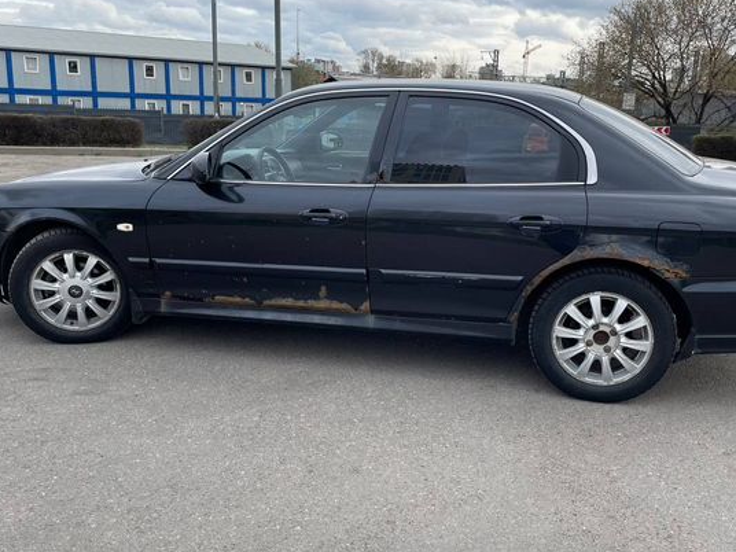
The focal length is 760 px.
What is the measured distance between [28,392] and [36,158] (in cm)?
1779

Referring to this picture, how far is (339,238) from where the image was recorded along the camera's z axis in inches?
169

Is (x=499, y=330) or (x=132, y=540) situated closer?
(x=132, y=540)

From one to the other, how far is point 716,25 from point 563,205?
95.4 feet

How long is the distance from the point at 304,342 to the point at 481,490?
2.12m

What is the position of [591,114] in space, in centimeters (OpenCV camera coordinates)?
(122, -88, 414)

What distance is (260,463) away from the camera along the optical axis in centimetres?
336

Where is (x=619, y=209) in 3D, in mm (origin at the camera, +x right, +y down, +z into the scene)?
(1306, -345, 3891)

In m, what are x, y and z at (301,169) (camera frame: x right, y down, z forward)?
(-0.39, -0.62, 4.45)

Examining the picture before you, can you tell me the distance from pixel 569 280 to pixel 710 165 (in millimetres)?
1456

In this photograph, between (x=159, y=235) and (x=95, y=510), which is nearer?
(x=95, y=510)

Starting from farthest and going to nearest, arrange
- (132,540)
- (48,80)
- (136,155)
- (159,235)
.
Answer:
1. (48,80)
2. (136,155)
3. (159,235)
4. (132,540)

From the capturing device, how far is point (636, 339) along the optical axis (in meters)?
3.97

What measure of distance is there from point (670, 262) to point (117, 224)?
3.19 metres

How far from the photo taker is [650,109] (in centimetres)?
3456

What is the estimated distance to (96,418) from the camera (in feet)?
12.5

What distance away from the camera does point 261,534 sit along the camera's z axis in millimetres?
2834

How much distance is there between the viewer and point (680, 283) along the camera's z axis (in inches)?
152

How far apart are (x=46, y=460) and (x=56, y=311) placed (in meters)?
1.71

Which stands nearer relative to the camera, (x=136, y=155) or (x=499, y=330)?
(x=499, y=330)

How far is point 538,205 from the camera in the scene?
401 centimetres

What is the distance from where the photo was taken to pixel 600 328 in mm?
3979

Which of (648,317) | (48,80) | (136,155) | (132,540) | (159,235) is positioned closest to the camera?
(132,540)
